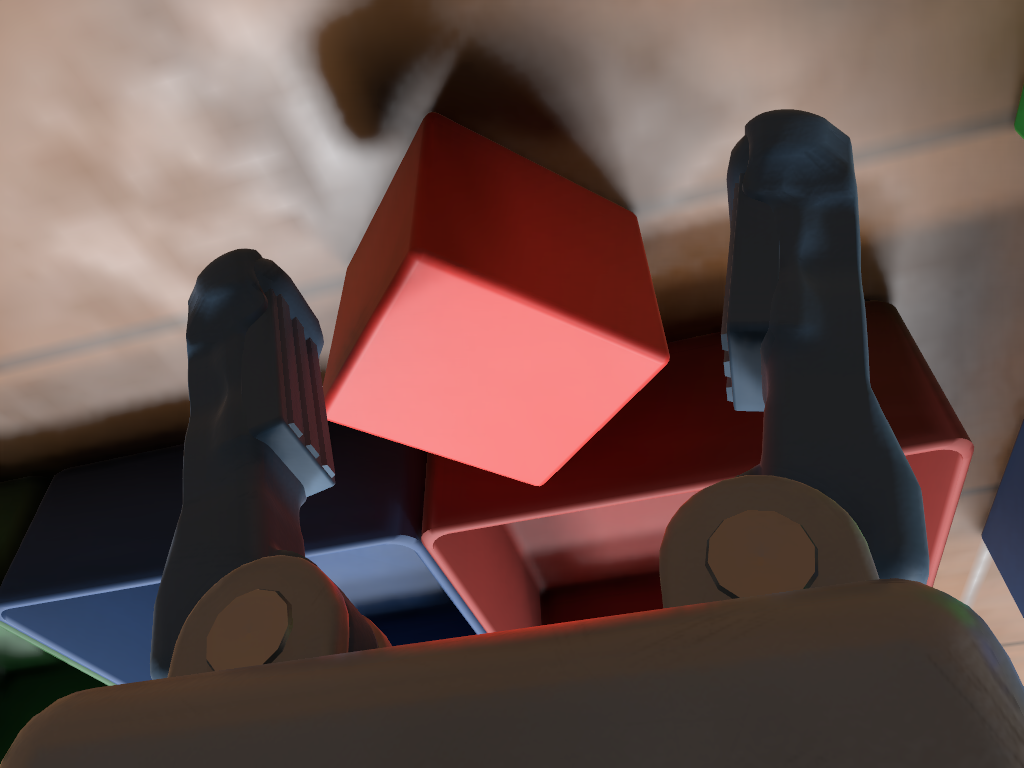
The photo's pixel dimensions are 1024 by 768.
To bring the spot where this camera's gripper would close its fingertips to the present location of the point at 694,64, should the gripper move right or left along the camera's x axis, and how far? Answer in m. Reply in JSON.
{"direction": "right", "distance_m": 0.035}

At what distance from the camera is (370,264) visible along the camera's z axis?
13.9 centimetres

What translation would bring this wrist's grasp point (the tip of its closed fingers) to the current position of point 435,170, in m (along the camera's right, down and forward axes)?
(-0.012, -0.013, 0.006)

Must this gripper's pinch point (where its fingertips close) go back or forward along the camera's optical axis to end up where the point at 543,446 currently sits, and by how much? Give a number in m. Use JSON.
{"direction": "forward", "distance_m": 0.024}

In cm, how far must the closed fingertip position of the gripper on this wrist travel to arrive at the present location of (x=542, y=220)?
1.7

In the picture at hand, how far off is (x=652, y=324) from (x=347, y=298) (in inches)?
2.43

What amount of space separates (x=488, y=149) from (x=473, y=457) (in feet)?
0.20

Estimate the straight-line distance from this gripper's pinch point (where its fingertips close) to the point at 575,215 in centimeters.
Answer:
2.7

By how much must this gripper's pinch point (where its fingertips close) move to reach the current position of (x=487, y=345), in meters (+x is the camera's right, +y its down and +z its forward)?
(-0.003, 0.017, 0.004)

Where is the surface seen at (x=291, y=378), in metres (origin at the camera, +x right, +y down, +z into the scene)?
(-0.031, -0.001, 0.104)

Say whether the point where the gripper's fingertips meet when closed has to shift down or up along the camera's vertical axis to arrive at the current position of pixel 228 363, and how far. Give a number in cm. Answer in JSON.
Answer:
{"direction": "down", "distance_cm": 2.1}

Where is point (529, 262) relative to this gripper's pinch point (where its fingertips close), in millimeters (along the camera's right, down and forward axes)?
(4, 3, 3)

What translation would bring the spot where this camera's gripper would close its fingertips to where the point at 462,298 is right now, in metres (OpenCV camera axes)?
(-0.007, 0.010, -0.004)

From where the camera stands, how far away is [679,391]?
17.4 centimetres

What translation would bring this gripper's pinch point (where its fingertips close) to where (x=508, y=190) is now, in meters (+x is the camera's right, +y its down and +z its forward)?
(0.001, -0.012, 0.014)

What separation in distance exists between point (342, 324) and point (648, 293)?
6.0 cm

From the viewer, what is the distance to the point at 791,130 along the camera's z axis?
97 mm

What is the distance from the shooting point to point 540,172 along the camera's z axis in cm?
14.6

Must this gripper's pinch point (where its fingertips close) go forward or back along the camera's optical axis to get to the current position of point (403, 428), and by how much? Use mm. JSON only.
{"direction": "forward", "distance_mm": 19}

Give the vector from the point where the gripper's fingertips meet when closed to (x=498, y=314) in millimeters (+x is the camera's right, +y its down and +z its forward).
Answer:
(-1, 12, -1)
